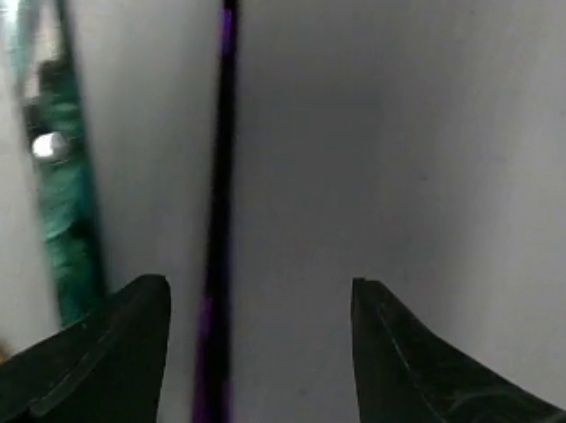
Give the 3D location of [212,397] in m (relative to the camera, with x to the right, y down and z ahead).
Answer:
(-0.019, 0.049, 0.184)

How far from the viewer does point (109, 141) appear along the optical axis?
6.35 inches

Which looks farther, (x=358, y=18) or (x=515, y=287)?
(x=515, y=287)

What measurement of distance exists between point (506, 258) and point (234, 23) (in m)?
0.094

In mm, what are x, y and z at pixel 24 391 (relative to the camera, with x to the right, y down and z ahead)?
(-32, 22, 85)

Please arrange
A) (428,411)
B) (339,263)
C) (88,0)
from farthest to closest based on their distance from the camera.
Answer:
1. (339,263)
2. (88,0)
3. (428,411)

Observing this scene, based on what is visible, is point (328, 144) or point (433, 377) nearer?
point (433, 377)

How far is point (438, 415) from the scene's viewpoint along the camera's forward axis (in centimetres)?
7.7

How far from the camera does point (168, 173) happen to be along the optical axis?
0.166 metres

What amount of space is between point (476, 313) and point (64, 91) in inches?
4.72

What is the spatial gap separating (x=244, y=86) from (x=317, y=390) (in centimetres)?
8.3

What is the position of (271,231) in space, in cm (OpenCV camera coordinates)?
(-0.3, 0.5, 17.4)

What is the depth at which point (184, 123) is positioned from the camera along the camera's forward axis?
6.42 inches

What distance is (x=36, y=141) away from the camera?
6.14 inches

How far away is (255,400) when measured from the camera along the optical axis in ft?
0.611

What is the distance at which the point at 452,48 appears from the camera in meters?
0.169

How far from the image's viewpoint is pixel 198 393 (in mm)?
183

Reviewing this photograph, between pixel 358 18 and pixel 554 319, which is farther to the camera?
pixel 554 319

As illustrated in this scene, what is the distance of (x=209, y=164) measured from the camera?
6.56 inches

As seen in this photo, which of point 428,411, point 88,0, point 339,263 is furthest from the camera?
point 339,263

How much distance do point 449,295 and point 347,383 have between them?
0.119 ft

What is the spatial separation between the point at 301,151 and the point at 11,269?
7.5cm

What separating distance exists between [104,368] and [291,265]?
0.082 metres
